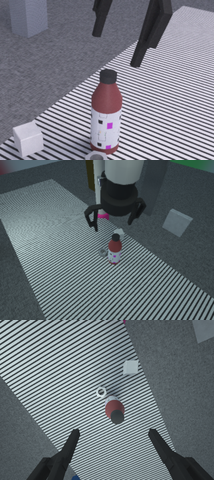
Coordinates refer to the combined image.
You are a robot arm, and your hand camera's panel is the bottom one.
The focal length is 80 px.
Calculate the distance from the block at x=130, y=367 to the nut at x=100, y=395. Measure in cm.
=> 14 centimeters
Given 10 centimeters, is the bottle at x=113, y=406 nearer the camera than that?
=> no
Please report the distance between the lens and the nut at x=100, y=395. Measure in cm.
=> 30 centimeters
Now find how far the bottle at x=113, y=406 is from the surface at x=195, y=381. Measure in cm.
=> 170 centimeters
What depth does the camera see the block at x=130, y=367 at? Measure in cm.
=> 26 centimeters
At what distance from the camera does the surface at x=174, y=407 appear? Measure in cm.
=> 126 centimeters
